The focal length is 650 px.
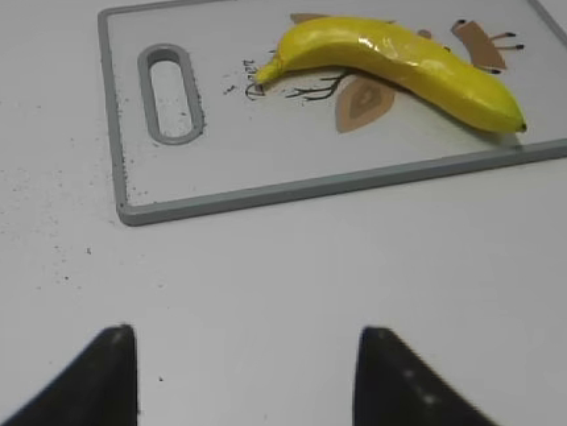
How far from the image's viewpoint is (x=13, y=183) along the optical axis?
431mm

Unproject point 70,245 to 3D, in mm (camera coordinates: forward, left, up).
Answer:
(401, 134, -21)

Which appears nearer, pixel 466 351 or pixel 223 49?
pixel 466 351

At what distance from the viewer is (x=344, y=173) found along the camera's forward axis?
42.8cm

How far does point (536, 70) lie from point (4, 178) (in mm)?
393

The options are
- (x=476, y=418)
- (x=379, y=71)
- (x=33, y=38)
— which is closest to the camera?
(x=476, y=418)

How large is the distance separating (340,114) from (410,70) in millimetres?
56

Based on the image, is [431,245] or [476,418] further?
[431,245]

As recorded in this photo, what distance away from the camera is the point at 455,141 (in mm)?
449

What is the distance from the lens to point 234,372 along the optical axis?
350 millimetres

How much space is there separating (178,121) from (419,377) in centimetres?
38.7

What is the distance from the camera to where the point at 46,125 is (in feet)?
1.53

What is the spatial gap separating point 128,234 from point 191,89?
0.435 feet

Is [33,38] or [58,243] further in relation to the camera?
[33,38]

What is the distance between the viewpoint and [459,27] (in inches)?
20.92

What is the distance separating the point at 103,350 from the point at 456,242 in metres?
0.33

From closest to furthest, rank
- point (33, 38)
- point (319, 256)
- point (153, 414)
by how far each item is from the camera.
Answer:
point (153, 414) < point (319, 256) < point (33, 38)

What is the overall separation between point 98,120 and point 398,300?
0.825ft

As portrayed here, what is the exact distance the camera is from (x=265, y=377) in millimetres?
348

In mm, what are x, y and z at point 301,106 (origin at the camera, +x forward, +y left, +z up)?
(472, -13, 78)

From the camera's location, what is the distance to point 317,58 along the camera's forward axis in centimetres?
48.1

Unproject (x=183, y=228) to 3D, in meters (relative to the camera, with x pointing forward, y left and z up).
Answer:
(0.411, 0.064, -0.010)

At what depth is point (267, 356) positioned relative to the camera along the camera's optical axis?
356 mm
